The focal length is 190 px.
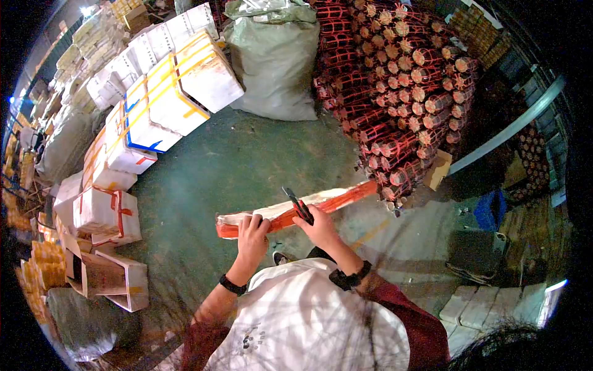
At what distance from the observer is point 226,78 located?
1130 millimetres

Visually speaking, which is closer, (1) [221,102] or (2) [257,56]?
(2) [257,56]

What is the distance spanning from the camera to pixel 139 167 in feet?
4.55

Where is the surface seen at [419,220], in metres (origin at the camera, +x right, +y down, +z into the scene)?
(1.337, 0.398, 1.616)

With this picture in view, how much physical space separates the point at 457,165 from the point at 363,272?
2.02 metres

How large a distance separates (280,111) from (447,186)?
6.521ft

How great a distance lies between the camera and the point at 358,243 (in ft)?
5.18

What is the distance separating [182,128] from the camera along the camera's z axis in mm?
1343

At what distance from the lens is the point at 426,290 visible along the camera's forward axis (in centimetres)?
131.7

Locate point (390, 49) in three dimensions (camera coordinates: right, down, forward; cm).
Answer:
(87.5, -116.4, 119.5)

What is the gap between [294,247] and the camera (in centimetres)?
154.6

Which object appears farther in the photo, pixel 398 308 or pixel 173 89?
pixel 173 89

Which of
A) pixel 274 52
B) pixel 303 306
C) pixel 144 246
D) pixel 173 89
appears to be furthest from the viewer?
pixel 144 246

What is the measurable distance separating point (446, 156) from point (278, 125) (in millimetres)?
1877

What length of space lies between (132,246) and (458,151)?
356.2cm

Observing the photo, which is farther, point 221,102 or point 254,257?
point 221,102

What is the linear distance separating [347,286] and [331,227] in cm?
16.2

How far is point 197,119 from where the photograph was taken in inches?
53.93

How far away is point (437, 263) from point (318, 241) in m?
1.94

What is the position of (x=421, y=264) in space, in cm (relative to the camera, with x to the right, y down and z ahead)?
(132.6, 83.3, 146.0)

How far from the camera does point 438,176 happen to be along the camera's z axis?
1.59 m

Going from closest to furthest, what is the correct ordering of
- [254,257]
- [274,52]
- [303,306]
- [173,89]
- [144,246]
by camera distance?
[303,306] < [254,257] < [173,89] < [274,52] < [144,246]

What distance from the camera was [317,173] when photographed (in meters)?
1.74
